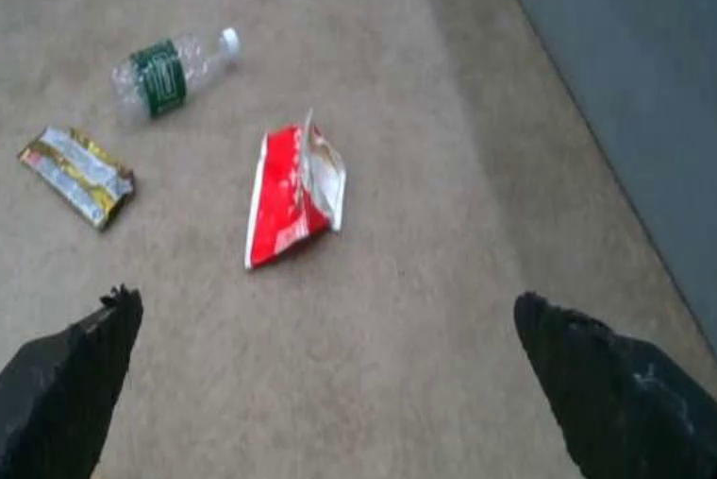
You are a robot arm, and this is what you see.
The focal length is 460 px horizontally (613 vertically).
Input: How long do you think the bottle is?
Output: 17.9 cm
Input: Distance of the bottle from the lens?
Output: 58.7 cm
